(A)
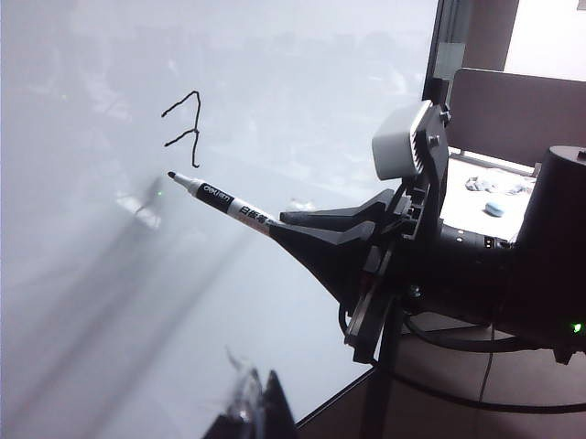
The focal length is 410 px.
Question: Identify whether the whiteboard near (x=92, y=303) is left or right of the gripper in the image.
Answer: left

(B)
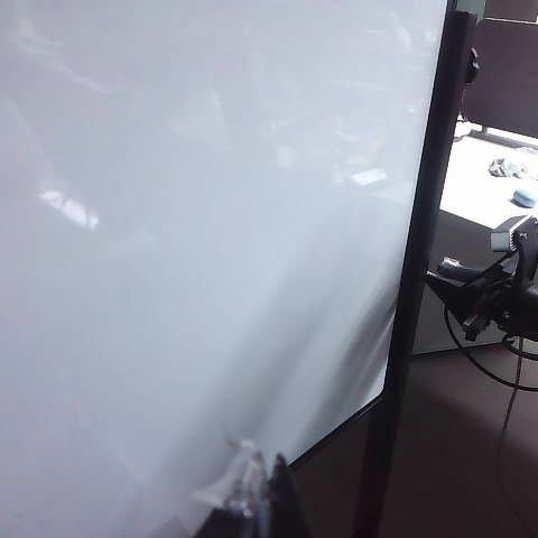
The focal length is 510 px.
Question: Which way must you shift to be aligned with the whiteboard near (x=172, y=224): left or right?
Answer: left

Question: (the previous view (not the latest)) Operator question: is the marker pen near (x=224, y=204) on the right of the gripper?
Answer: no

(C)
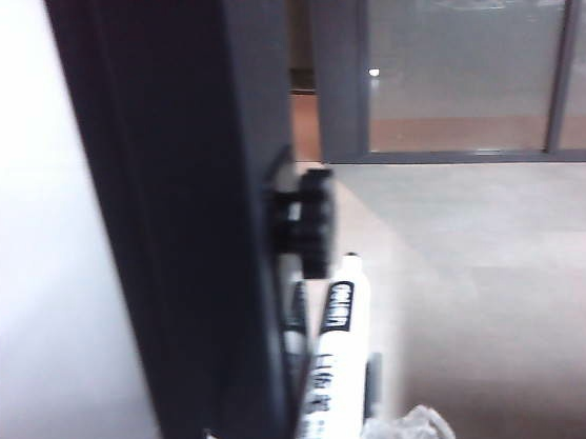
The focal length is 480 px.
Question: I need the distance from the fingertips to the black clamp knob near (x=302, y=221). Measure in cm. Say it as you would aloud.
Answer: four centimetres

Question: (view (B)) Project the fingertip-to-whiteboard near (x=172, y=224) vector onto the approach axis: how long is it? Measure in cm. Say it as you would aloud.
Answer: twenty-five centimetres

